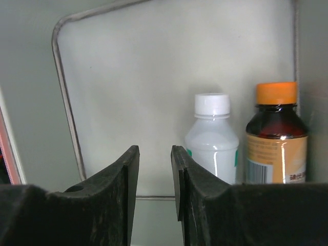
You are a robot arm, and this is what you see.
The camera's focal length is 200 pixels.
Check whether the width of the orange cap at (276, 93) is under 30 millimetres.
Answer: Yep.
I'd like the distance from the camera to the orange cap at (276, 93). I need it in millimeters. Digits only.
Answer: 147
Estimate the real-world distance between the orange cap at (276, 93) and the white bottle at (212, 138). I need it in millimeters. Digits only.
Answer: 57
